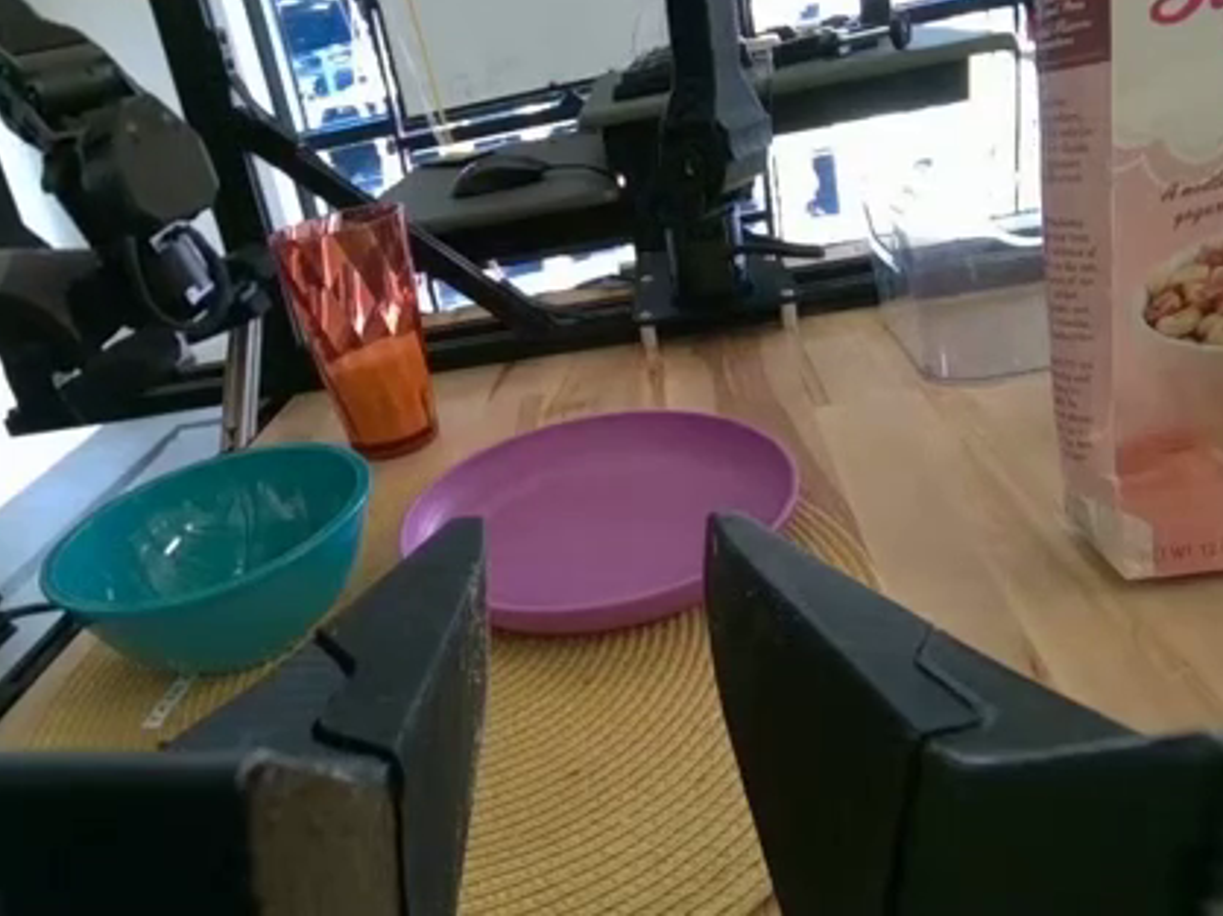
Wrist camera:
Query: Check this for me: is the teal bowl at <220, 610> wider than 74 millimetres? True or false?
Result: True
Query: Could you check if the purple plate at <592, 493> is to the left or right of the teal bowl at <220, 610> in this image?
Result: Right
